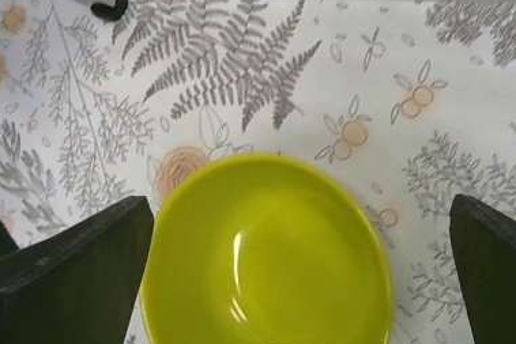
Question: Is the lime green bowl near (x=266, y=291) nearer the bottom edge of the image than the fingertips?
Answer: yes

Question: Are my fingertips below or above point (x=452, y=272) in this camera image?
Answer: above

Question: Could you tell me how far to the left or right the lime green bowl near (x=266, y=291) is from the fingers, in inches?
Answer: left 0.7 in

